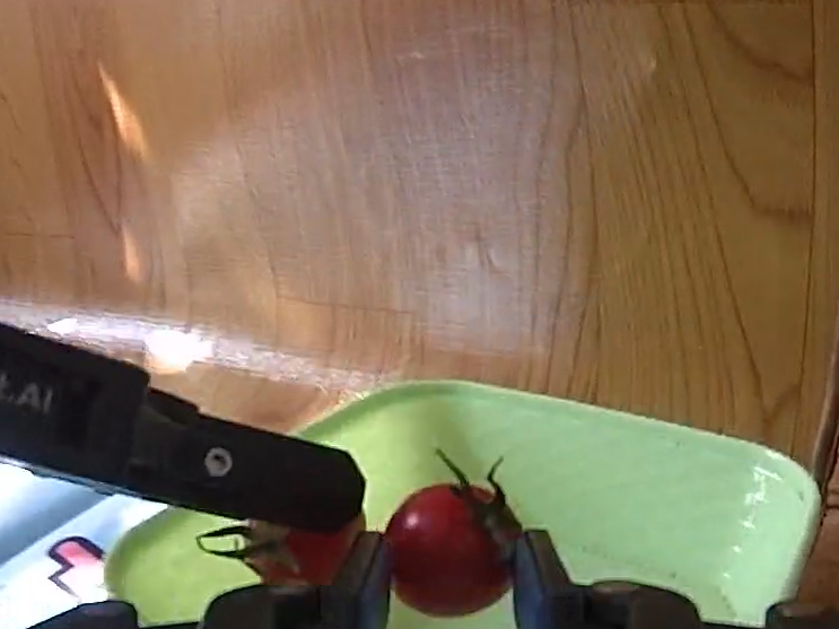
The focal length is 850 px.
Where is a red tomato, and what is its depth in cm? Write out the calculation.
Pixel: (452, 536)
Endpoints: (436, 616), (464, 474)
Apparent span = √((464 − 436)² + (616 − 474)²) = 145 px
Actual span ≈ 2.6 cm
Distance from the camera = focal length × actual span / apparent span = 850 × 2.6 / 145 = 15.2 cm
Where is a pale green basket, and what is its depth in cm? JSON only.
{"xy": [708, 516], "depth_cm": 27.4}
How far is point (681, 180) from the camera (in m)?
0.314
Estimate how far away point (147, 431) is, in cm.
13.5
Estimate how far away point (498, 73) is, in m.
0.323
